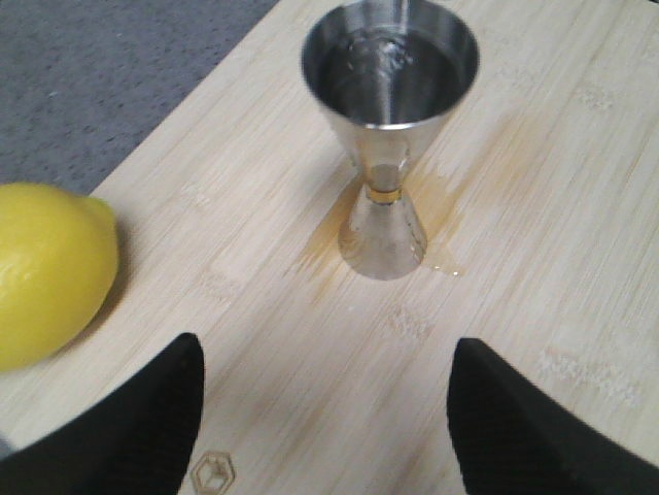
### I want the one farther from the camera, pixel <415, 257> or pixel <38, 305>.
Looks like pixel <415, 257>.

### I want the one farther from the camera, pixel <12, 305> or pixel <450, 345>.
Looks like pixel <450, 345>.

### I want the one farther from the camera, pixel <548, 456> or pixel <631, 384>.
Looks like pixel <631, 384>.

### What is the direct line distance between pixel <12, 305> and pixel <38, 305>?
About 0.8 cm, straight-line.

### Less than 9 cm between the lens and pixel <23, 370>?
No.

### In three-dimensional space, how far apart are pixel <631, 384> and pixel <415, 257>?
They're about 9.7 cm apart.

